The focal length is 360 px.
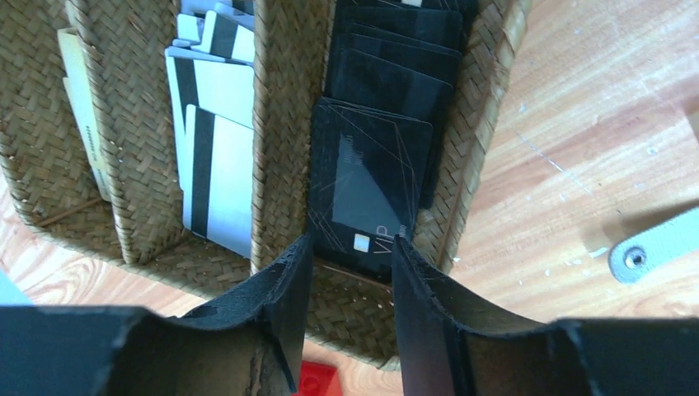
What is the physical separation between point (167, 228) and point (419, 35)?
0.186 meters

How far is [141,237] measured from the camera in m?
0.206

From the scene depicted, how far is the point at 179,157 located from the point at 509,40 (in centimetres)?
18.9

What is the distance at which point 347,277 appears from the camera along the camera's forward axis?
22.4cm

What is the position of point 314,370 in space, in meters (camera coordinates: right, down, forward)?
(-0.032, 0.131, 0.276)

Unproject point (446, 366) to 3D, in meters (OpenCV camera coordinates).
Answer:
(0.017, 0.030, 0.065)

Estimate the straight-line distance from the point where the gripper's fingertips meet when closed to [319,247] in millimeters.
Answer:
77

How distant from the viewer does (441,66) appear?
6.12 inches

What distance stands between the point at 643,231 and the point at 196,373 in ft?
0.640

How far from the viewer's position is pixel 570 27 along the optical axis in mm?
144

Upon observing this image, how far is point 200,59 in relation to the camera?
179 mm

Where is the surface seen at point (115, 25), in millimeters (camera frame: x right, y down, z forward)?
(-109, -80, 160)

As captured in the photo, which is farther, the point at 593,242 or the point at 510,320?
the point at 593,242

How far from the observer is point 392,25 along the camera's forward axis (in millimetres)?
157

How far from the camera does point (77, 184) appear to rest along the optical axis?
0.246 meters

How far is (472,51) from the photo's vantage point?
157 mm

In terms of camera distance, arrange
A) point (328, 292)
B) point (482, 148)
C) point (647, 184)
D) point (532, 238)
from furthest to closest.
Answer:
1. point (328, 292)
2. point (532, 238)
3. point (647, 184)
4. point (482, 148)

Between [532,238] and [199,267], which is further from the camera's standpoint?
[199,267]

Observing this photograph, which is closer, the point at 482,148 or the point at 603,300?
the point at 482,148

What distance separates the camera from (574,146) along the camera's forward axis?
0.530 ft

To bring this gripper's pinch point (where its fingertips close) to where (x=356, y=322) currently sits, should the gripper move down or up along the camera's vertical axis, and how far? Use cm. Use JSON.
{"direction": "down", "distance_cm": 4.7}

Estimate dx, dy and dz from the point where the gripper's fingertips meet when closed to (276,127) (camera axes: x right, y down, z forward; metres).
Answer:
(-0.032, -0.049, 0.002)

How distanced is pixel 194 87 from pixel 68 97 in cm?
11.1

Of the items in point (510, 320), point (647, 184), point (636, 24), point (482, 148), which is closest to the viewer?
point (510, 320)

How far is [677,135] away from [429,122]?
0.337 ft

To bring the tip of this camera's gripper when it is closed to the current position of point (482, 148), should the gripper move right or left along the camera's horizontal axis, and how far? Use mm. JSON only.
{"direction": "right", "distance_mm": 42}

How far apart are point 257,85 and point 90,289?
0.341 m
